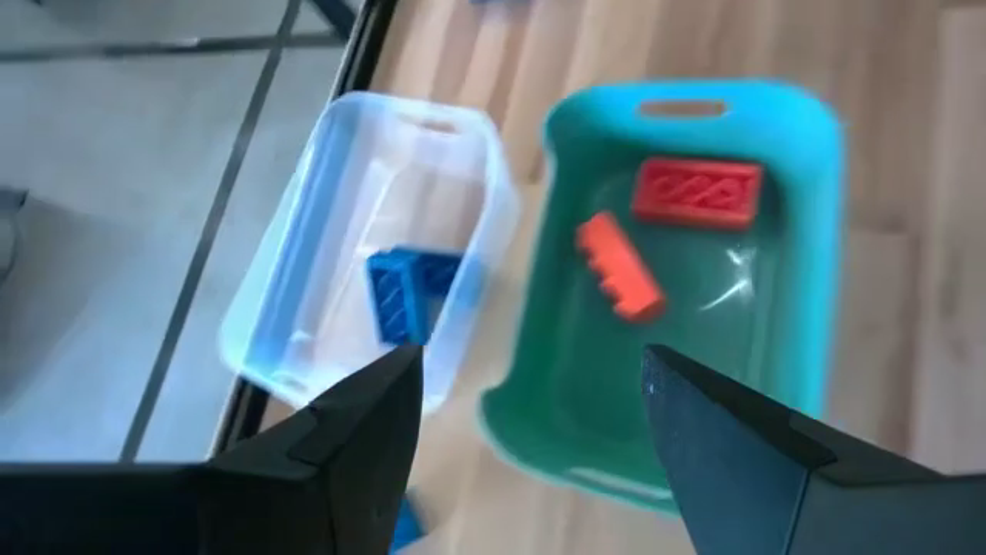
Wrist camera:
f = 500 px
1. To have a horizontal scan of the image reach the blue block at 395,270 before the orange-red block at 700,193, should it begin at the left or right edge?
left
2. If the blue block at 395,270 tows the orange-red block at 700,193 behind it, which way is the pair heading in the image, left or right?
left
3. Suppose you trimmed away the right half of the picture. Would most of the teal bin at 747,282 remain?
no
